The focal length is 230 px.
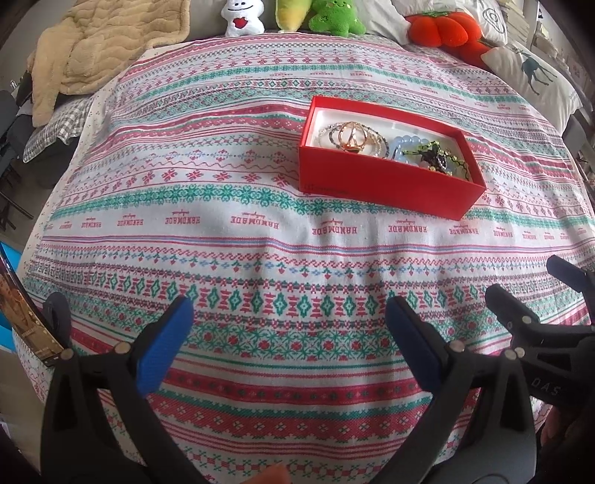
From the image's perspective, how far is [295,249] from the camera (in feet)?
0.61

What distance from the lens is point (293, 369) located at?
0.13 m

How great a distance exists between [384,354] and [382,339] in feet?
0.04

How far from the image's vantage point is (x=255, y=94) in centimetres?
27.0

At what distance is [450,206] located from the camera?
0.18 metres

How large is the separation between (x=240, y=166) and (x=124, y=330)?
19.2cm

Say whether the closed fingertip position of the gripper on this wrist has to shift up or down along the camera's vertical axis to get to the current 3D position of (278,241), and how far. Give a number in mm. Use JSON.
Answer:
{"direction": "up", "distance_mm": 30}

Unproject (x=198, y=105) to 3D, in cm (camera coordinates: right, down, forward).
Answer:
(-13.4, -19.3, 28.3)

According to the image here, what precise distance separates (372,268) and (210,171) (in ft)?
0.57

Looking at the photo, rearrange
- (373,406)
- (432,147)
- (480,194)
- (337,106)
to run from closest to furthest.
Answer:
(373,406)
(480,194)
(432,147)
(337,106)

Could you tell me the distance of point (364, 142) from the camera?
0.19 metres

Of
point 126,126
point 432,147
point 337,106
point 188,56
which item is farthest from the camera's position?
point 188,56

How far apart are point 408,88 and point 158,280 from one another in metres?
0.47

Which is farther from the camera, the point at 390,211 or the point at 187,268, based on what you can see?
the point at 390,211

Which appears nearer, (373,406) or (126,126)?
(373,406)

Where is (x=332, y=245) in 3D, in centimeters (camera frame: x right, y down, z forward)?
(3.7, 0.9, 18.7)

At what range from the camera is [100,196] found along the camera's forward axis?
210 millimetres

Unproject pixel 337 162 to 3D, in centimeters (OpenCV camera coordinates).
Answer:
(4.0, -5.8, 17.4)

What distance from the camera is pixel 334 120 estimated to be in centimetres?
21.2

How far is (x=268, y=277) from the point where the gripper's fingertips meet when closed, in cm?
4.2

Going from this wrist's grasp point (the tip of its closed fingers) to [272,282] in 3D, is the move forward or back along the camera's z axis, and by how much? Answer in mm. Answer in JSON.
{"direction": "forward", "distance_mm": 38}

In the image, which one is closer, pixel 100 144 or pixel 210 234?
pixel 210 234

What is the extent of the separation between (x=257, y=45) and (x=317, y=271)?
1.488 ft

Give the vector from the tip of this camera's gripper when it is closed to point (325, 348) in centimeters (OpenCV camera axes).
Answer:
(2.7, 4.4, 1.3)

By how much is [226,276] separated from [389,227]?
14.6 centimetres

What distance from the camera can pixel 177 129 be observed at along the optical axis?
262 millimetres

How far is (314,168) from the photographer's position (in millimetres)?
187
